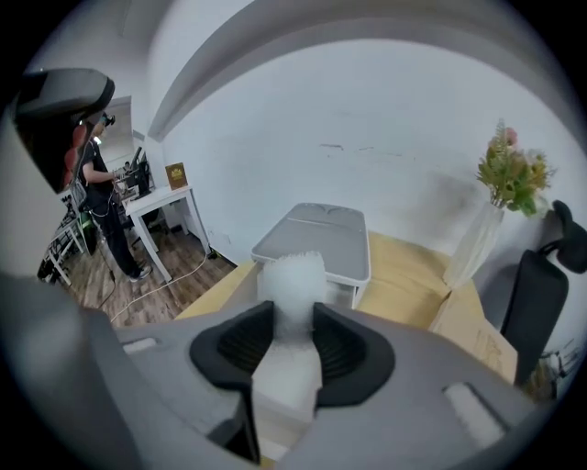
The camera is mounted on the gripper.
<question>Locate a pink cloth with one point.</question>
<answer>Not found.</answer>
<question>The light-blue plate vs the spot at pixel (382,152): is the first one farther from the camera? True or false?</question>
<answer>Light-blue plate not found.</answer>
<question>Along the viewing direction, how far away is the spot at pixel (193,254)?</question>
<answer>56 inches.</answer>
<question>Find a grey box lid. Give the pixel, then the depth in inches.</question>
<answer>(316,240), 11 inches</answer>
